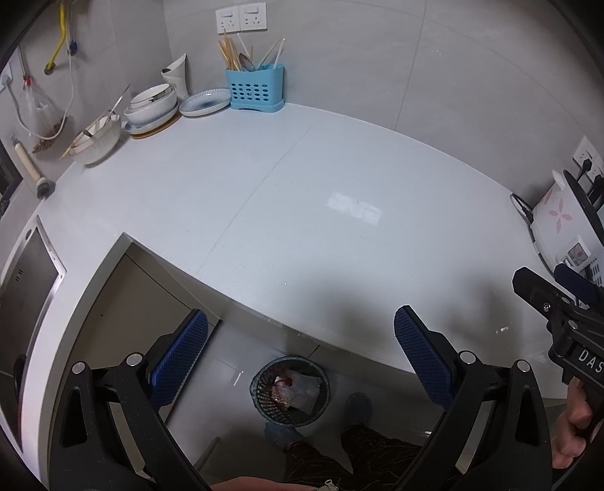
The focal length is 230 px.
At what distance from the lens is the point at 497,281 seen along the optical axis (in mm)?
313

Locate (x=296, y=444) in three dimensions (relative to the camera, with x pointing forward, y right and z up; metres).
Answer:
(0.725, -0.017, -0.827)

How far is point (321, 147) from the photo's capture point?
0.47 m

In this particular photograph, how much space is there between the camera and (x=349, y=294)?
0.998 feet

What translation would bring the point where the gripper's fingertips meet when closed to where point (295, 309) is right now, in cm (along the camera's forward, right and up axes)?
(16.2, -0.5, -4.4)

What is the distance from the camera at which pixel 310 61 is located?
452 mm

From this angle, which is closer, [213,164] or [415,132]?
[213,164]

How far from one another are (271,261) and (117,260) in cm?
32.2

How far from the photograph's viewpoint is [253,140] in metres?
0.48

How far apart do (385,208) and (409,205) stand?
0.06 metres

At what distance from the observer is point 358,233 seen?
35.5cm

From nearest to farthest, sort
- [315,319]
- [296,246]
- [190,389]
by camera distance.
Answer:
1. [315,319]
2. [296,246]
3. [190,389]

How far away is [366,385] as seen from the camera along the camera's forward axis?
3.036 feet

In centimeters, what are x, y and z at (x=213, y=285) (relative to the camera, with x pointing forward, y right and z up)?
(30.6, -12.0, -5.1)

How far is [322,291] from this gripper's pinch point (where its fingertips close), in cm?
18.0

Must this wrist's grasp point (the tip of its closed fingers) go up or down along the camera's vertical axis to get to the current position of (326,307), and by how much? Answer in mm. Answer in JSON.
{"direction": "down", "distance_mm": 42}

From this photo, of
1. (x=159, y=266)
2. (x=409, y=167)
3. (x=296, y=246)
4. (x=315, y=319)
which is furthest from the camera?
(x=159, y=266)

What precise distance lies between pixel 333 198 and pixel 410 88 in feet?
1.17

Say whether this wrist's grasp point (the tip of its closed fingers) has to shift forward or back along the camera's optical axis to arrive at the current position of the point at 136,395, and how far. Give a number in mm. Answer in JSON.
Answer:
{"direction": "back", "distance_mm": 84}

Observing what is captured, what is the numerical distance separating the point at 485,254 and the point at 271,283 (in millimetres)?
398

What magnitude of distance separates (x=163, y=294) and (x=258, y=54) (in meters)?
0.72

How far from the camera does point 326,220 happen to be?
1.203 feet

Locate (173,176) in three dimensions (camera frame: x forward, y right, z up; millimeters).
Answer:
(423, -268, 153)

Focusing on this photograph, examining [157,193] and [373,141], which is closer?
[157,193]

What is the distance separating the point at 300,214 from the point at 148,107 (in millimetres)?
538

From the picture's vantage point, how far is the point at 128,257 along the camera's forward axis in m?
0.40

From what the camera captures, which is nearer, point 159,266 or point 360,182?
point 360,182
